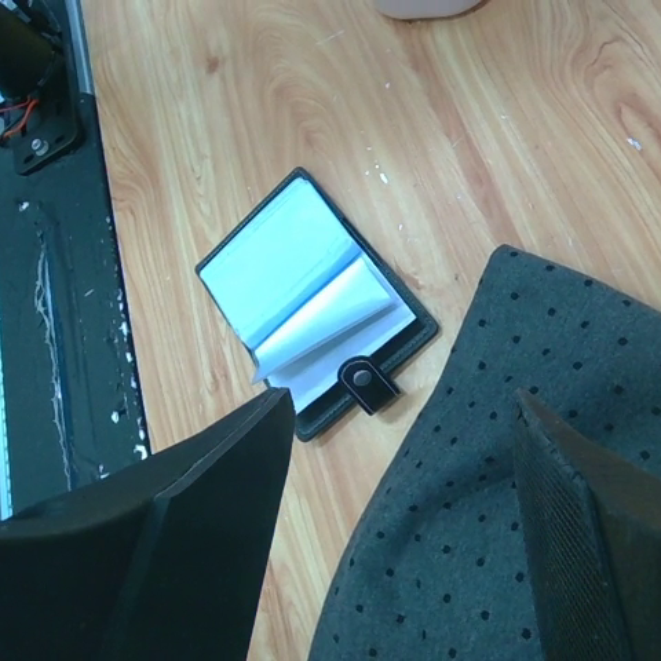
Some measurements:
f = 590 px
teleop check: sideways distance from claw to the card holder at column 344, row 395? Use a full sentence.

Taken left-right from the claw, the card holder at column 344, row 395 is located 37 millimetres left.

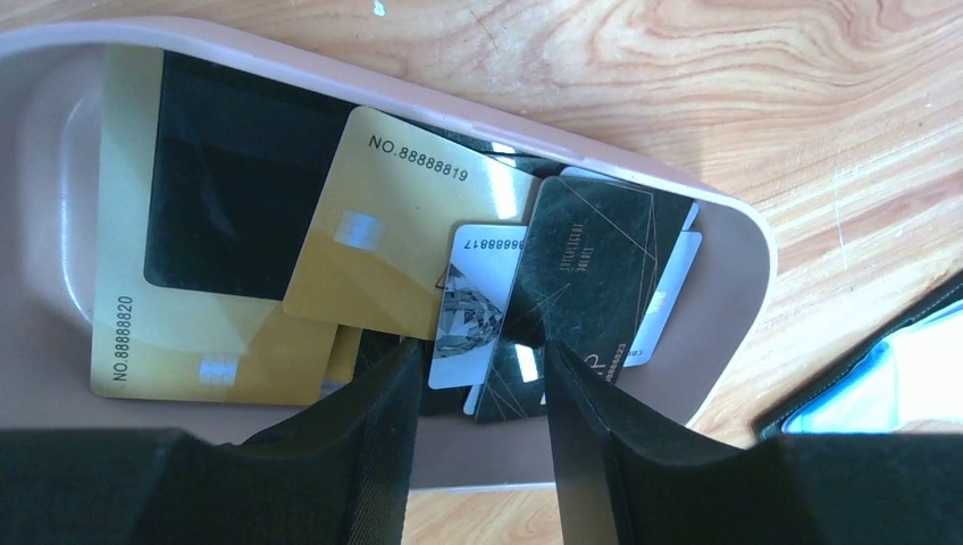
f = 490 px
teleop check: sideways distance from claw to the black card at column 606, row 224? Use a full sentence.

Taken left-right from the claw, the black card at column 606, row 224 is located 33 millimetres right.

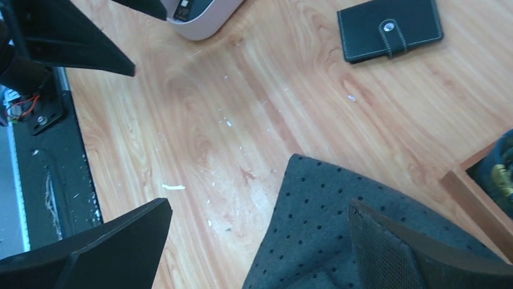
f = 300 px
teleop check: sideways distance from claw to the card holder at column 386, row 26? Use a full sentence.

Taken left-right from the claw, the card holder at column 386, row 26 is located 138 millimetres right.

